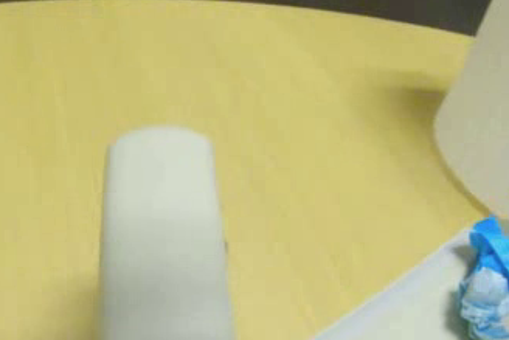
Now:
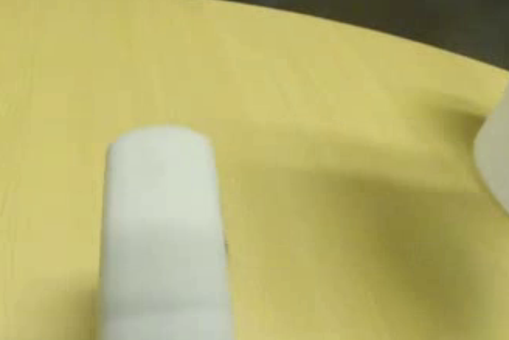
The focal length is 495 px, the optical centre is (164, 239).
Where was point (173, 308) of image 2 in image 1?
moved
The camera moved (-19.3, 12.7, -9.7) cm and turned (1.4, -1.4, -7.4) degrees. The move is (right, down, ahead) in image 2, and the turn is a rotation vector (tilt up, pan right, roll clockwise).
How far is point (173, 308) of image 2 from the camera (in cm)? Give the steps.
Same point in image 1: it moved, so can't triangulate
Estimated depth ~ 12.3 cm
